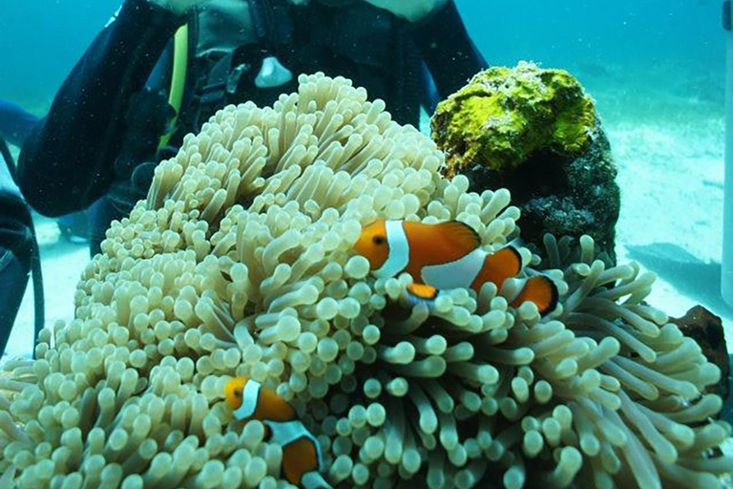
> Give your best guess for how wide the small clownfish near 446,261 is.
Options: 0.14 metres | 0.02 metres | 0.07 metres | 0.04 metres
0.04 metres
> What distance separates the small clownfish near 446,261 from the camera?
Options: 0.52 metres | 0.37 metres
0.37 metres
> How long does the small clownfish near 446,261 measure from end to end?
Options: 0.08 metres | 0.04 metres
0.08 metres
